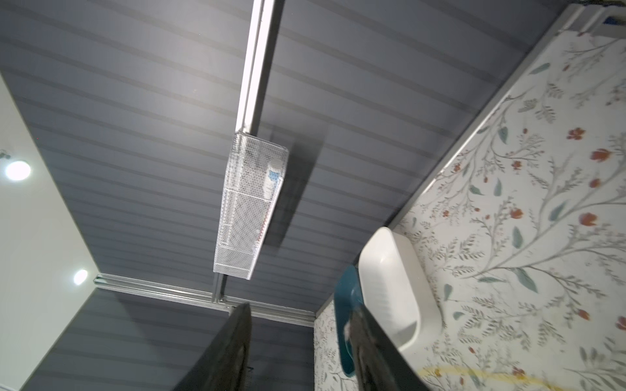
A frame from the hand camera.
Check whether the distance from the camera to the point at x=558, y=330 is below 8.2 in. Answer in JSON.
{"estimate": false}
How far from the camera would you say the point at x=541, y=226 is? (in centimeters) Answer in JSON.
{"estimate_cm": 30.1}
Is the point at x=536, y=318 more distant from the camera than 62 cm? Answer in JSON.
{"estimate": false}
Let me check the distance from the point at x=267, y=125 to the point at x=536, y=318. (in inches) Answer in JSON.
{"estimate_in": 20.5}
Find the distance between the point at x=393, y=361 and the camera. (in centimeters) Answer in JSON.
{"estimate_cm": 6.2}
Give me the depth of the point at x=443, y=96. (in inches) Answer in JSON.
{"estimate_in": 17.4}
